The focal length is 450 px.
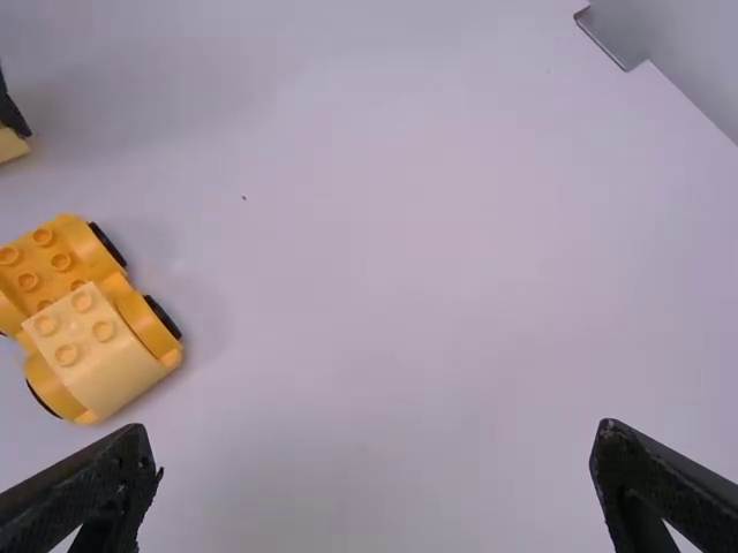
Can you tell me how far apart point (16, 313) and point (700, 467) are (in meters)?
0.242

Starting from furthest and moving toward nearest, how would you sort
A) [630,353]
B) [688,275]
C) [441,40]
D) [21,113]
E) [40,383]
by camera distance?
[441,40] > [688,275] > [630,353] > [21,113] > [40,383]

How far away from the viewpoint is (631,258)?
0.297 meters

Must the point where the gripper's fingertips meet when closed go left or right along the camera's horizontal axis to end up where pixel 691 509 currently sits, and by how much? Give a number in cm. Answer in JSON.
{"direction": "right", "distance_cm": 4.7}

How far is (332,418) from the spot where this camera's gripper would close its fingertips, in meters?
0.142

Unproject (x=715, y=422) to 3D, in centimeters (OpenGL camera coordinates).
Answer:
(20.8, -8.5, -27.0)

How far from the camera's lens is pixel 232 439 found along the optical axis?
219mm

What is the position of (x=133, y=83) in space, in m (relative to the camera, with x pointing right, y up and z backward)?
(-0.144, 0.120, -0.272)

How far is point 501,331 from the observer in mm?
263

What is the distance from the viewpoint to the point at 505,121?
315 mm

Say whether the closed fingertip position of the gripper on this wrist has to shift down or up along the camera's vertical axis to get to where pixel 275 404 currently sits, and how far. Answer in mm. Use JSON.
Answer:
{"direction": "down", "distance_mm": 27}

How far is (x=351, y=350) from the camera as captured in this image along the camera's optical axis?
244 millimetres

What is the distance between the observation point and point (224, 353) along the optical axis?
0.232m

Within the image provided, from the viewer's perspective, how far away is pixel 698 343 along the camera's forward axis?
0.286 meters

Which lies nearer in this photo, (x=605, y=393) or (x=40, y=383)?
(x=40, y=383)

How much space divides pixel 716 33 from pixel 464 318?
30.5 centimetres

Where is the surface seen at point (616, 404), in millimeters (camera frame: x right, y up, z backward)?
(143, -72, -262)

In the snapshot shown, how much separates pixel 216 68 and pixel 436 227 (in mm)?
173

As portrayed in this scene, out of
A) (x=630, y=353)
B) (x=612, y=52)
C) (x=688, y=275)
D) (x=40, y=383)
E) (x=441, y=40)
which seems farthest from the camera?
(x=612, y=52)

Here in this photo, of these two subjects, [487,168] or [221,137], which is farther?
[487,168]

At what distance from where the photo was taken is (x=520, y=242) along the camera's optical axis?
28.5 cm

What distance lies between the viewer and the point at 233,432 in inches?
8.68

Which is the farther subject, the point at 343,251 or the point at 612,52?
the point at 612,52

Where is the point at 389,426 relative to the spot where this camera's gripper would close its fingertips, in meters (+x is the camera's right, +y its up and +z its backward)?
(0.009, -0.040, -0.140)

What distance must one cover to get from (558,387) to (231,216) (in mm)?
211

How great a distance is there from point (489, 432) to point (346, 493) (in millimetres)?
82

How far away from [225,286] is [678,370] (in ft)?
0.904
